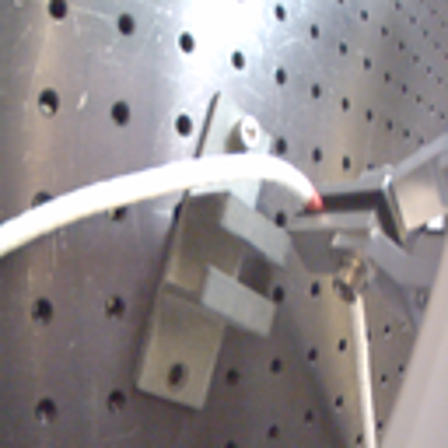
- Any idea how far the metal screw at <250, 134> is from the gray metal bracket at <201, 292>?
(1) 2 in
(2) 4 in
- 1
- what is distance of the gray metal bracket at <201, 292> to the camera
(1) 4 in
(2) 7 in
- 1
